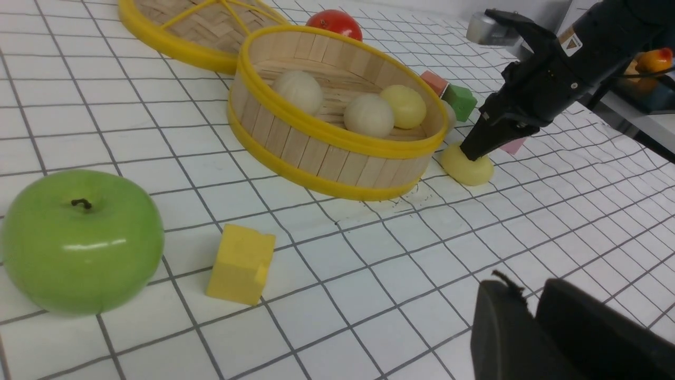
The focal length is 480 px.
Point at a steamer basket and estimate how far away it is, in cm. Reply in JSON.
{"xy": [337, 139], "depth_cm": 39.3}
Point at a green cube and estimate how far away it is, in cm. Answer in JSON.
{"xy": [459, 101], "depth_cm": 62.0}
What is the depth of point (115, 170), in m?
0.36
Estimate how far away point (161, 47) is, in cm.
50.5
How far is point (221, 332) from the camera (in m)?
0.29
